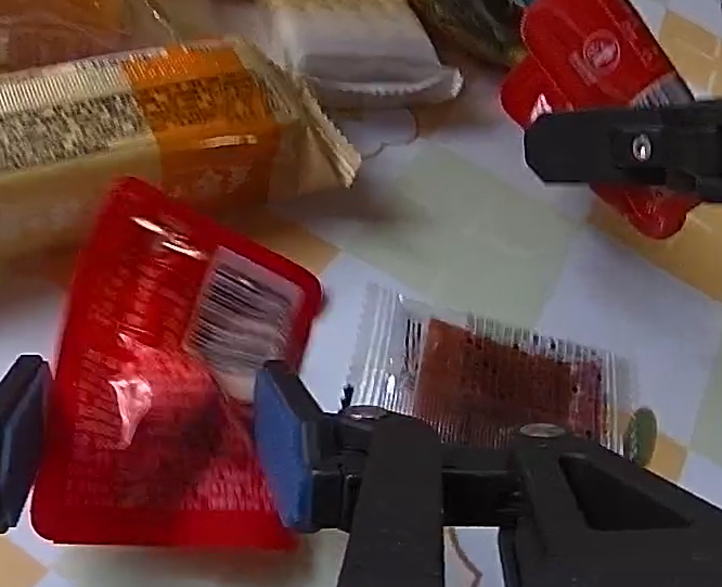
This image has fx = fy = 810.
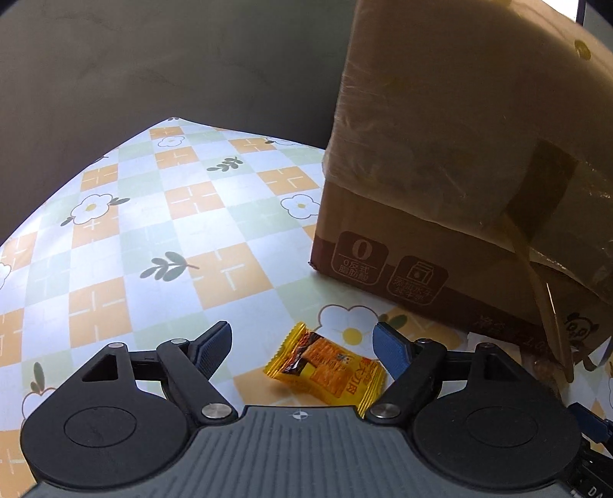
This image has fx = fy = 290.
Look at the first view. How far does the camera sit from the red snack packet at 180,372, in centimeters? That's 13.5 cm.
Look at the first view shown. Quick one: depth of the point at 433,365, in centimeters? About 17.9 cm.
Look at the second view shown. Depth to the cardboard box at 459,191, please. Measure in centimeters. It's 12.2 cm away.
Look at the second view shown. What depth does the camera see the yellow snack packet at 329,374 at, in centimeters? I'd estimate 13.8 cm.
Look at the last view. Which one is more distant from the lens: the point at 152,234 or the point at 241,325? The more distant is the point at 152,234.
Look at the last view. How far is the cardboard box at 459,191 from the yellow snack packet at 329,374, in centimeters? Approximately 11.1 cm.
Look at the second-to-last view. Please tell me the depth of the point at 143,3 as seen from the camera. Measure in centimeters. Estimated at 19.6 cm.
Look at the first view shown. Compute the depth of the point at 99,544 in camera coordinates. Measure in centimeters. Close to 12.5 cm.
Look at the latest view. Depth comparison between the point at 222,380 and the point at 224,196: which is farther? The point at 224,196 is farther.
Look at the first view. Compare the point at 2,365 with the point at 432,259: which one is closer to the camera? The point at 2,365, I think.
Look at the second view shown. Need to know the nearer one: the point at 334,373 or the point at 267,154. The point at 334,373 is in front.
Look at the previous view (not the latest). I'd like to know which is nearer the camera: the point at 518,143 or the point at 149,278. the point at 149,278
